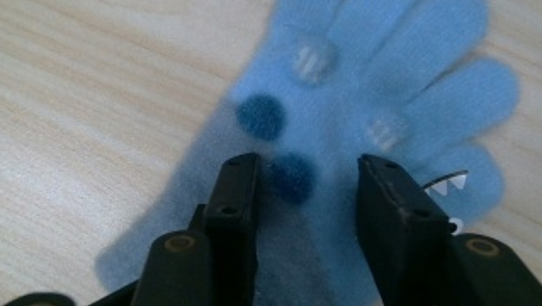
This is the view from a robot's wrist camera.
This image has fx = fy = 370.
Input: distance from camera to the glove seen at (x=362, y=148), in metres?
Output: About 0.101 metres.
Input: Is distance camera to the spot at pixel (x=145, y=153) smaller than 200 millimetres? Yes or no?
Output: Yes.
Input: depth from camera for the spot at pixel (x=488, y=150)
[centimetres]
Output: About 11.0 centimetres.
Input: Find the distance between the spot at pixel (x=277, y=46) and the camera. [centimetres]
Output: About 11.1 centimetres.
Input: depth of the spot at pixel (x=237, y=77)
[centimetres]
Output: About 11.4 centimetres.
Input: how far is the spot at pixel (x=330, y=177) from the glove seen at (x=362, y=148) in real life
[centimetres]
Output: About 1.3 centimetres.
